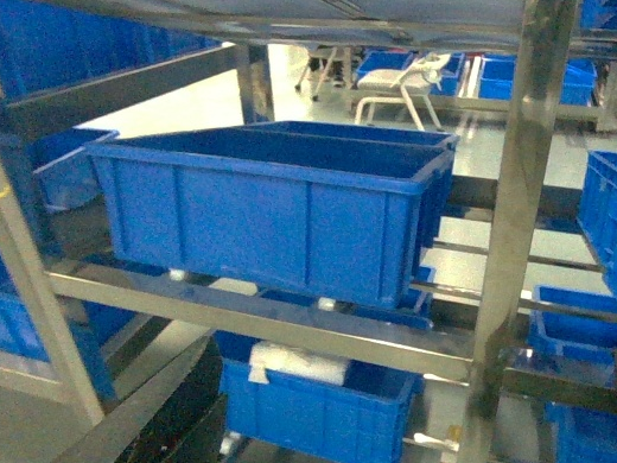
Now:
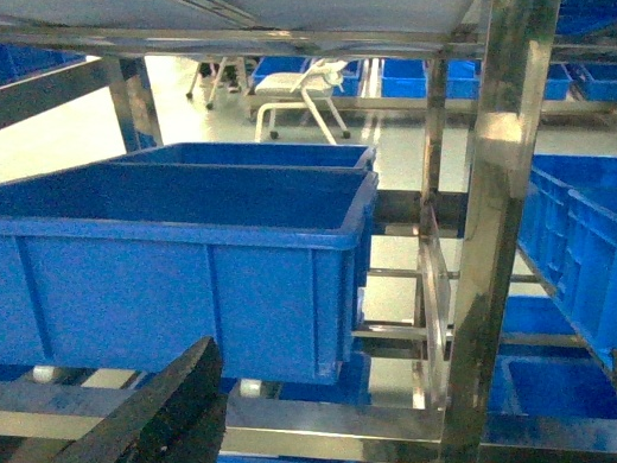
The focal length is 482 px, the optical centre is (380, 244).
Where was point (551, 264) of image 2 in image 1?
[608, 248]
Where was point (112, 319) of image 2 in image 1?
[230, 237]
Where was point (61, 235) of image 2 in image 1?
[203, 166]
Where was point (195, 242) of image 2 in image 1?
[297, 179]
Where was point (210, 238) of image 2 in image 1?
[308, 176]
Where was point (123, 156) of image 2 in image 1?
[243, 125]
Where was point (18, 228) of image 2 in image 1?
[175, 159]
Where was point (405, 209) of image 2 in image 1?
[482, 195]
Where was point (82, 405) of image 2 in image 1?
[202, 298]
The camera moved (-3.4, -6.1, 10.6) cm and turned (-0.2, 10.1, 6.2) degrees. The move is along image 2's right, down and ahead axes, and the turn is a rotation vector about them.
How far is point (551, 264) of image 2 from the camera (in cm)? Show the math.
In image 1: (608, 248)
Lens distortion: small
Without the rotation = (608, 248) rotated by (0.2, -10.1, -6.2) degrees = (510, 227)
Disparity in x = 510 - 551 = -41 px
Pixels from centre = 510 - 380 = 130 px
Depth = (focal length * move right - pixels from centre * move ahead) / disparity = (482 * (-3.4) - 130 * 10.6) / (-41) = (-1638.8 - 1378) / (-41) = -3016.8 / (-41) = 73.6 cm
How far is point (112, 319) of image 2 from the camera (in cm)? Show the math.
In image 1: (230, 237)
Lens distortion: small
Without the rotation = (230, 237) rotated by (0.2, -10.1, -6.2) degrees = (131, 257)
Disparity in y = 257 - 319 = -62 px
Pixels from centre = 257 - 244 = 13 px
Depth = (focal length * move down - pixels from centre * move ahead) / disparity = (482 * (-6.1) - 13 * 10.6) / (-62) = (-2940.2 - 137.8) / (-62) = -3078 / (-62) = 49.6 cm
